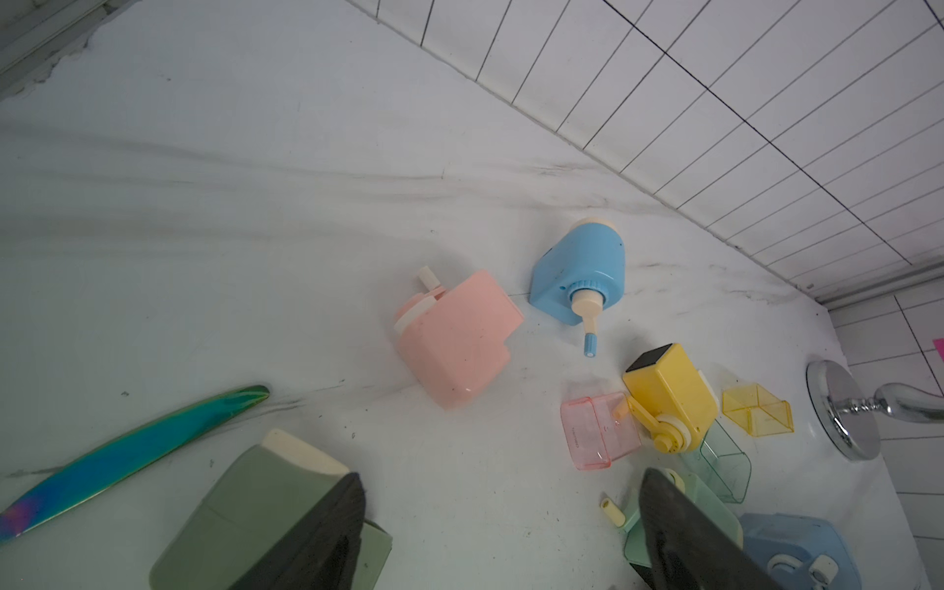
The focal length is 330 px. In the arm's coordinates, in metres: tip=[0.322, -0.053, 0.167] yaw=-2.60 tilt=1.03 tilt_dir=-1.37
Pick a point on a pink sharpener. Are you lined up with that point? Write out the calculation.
Pink sharpener: at (454, 326)
Spot straight below the gripper: (375, 480)
Gap right in the picture ≈ 0.027 m
Gap up in the picture ≈ 0.084 m
Picture right, in the arm's axes = (cos(yaw), sin(yaw)) = (cos(-2.60), sin(-2.60)) = (-0.857, -0.516)
Picture up, in the arm's axes = (-sin(yaw), cos(yaw)) = (0.516, -0.857)
Move = gap right × picture right + gap up × picture up = 0.027 × (-0.857, -0.516) + 0.084 × (0.516, -0.857) = (0.020, -0.086) m
Goal = tip + move = (0.322, -0.053) + (0.020, -0.086) = (0.342, -0.139) m
Length of the move = √(0.020² + (-0.086)²) = 0.088 m
Lined up (within 0.02 m)? 0.088 ≥ 0.02, so no
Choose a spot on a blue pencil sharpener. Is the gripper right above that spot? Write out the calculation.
Blue pencil sharpener: at (578, 281)
Spot straight below the gripper: (375, 480)
Gap right in the picture ≈ 0.130 m
Gap up in the picture ≈ 0.137 m
Picture right, in the arm's axes = (cos(yaw), sin(yaw)) = (cos(-2.60), sin(-2.60)) = (-0.857, -0.516)
Picture up, in the arm's axes = (-sin(yaw), cos(yaw)) = (0.516, -0.857)
Move = gap right × picture right + gap up × picture up = 0.130 × (-0.857, -0.516) + 0.137 × (0.516, -0.857) = (-0.041, -0.184) m
Goal = tip + move = (0.322, -0.053) + (-0.041, -0.184) = (0.281, -0.237) m
Length of the move = √((-0.041)² + (-0.184)²) = 0.189 m
Lined up (within 0.02 m)? 0.189 ≥ 0.02, so no
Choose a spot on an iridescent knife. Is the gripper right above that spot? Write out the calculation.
Iridescent knife: at (139, 447)
Spot straight below the gripper: (375, 480)
Gap right in the picture ≈ -0.118 m
Gap up in the picture ≈ 0.015 m
Picture right, in the arm's axes = (cos(yaw), sin(yaw)) = (cos(-2.60), sin(-2.60)) = (-0.857, -0.516)
Picture up, in the arm's axes = (-sin(yaw), cos(yaw)) = (0.516, -0.857)
Move = gap right × picture right + gap up × picture up = -0.118 × (-0.857, -0.516) + 0.015 × (0.516, -0.857) = (0.109, 0.048) m
Goal = tip + move = (0.322, -0.053) + (0.109, 0.048) = (0.431, -0.005) m
Length of the move = √(0.109² + 0.048²) = 0.119 m
Lined up (within 0.02 m)? 0.119 ≥ 0.02, so no
